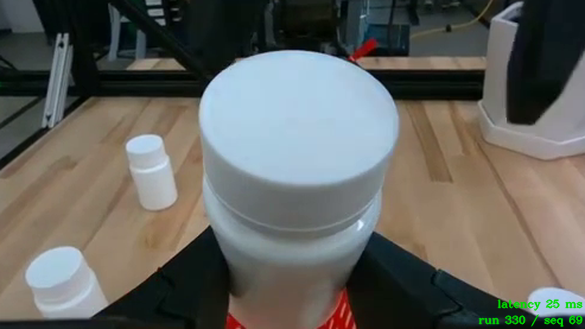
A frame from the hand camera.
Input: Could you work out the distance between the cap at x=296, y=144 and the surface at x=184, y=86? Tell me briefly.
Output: Best guess: 60.0 cm.
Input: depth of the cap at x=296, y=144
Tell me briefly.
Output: Looks like 6.2 cm.
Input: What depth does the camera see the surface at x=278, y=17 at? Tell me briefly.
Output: 53.4 cm or so.
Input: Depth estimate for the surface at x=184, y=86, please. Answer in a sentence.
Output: The surface at x=184, y=86 sits about 62.2 cm away.
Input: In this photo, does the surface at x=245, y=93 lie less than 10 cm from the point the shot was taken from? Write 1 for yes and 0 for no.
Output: 1
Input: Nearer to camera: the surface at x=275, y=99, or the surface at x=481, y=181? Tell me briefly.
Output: The surface at x=275, y=99, by the look of it.
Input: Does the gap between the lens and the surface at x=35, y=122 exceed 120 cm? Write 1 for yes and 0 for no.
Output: 0
